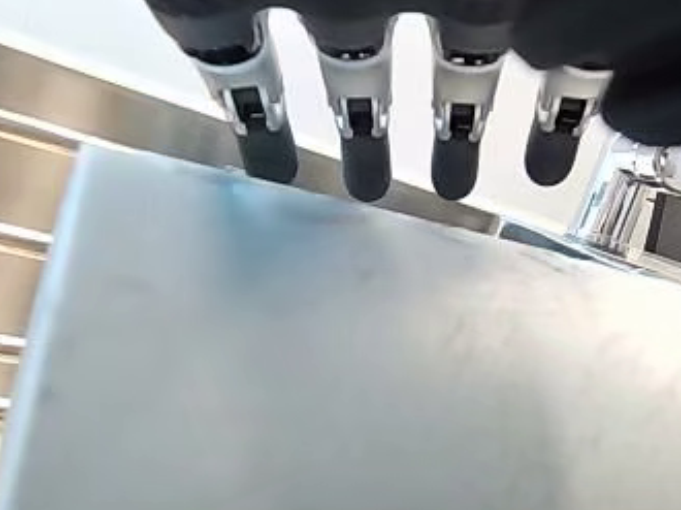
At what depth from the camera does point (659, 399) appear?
9.9cm

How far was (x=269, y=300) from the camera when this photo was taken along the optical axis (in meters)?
0.09

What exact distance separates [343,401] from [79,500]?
31mm

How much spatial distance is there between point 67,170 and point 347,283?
0.858 feet

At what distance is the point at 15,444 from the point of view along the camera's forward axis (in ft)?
0.27

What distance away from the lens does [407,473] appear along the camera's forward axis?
0.09m

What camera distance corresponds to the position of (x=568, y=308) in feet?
0.34

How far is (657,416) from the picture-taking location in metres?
0.10

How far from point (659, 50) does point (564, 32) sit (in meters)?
0.01

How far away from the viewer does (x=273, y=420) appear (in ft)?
0.29

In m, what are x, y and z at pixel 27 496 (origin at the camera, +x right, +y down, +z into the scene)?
(-0.033, 0.026, 0.080)

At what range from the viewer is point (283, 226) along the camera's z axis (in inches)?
3.88

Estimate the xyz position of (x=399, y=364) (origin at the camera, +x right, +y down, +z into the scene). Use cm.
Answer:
(0.9, 1.6, 9.2)

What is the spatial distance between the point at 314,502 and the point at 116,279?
40mm

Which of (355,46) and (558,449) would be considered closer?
(558,449)

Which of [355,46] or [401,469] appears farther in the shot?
[355,46]

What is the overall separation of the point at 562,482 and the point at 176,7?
9.2 centimetres

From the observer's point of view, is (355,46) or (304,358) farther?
(355,46)

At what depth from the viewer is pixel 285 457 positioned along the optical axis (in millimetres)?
88

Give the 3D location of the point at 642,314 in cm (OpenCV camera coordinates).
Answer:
(5.4, 1.1, 10.6)
